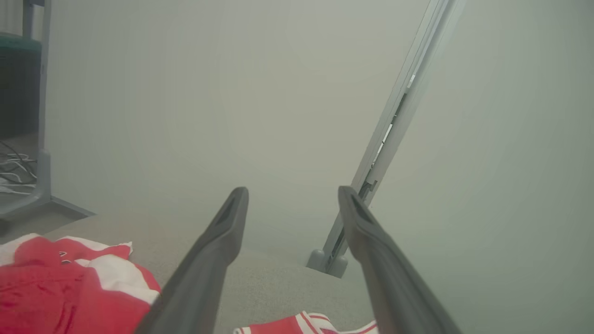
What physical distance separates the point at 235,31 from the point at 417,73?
1.512ft

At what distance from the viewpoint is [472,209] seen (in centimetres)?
62.2

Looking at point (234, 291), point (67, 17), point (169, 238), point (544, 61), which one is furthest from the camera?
point (67, 17)

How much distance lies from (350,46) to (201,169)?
0.52 m

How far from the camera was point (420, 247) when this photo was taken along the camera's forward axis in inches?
26.40

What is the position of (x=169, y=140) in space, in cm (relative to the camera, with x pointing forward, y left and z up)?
(65.0, 36.9, 10.5)

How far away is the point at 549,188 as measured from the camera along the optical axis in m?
0.58

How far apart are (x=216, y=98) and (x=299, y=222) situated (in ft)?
1.38

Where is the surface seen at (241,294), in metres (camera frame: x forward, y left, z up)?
(0.298, 0.074, -0.156)

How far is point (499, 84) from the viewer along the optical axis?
0.53 meters

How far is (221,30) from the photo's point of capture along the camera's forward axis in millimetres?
558

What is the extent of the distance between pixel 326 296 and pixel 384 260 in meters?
0.33

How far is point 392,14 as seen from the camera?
1.695ft

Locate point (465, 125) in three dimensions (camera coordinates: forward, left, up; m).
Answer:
(0.570, -0.428, 0.130)

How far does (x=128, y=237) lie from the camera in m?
0.33

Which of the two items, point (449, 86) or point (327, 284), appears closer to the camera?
point (327, 284)

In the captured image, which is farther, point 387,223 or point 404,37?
point 387,223

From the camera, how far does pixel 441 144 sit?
1.934 feet

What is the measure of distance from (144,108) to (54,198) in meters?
0.51

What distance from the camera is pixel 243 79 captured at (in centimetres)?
58.4

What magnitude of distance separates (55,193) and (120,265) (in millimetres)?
833

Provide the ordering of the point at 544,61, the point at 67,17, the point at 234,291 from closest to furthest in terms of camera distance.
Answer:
1. the point at 234,291
2. the point at 544,61
3. the point at 67,17

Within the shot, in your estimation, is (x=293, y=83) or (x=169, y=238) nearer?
(x=169, y=238)
